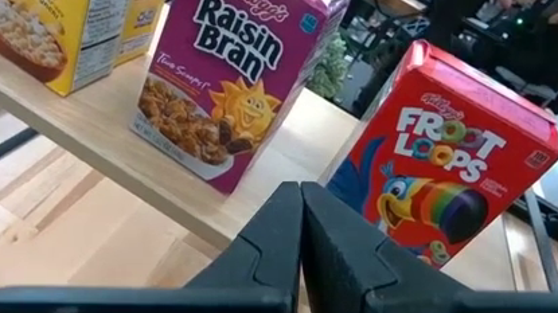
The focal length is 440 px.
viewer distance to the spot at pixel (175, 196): 23.7 centimeters.
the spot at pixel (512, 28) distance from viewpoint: 165.2 centimeters.
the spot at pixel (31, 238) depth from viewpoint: 34.0 centimeters.
